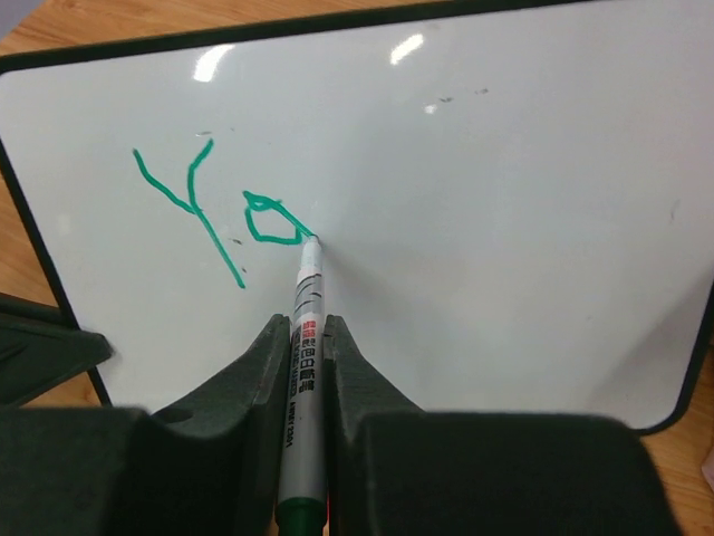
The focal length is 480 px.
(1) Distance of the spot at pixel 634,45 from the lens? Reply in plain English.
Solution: The camera sees the spot at pixel 634,45 at a depth of 6.5 inches.
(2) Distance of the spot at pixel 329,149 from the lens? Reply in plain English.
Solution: The camera sees the spot at pixel 329,149 at a depth of 7.1 inches.
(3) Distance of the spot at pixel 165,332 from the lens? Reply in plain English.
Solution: The camera sees the spot at pixel 165,332 at a depth of 8.8 inches.
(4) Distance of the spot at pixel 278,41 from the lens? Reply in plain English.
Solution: The camera sees the spot at pixel 278,41 at a depth of 6.3 inches.
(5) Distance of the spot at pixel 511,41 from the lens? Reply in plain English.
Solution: The camera sees the spot at pixel 511,41 at a depth of 6.4 inches.
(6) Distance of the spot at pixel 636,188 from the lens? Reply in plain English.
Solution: The camera sees the spot at pixel 636,188 at a depth of 7.5 inches.
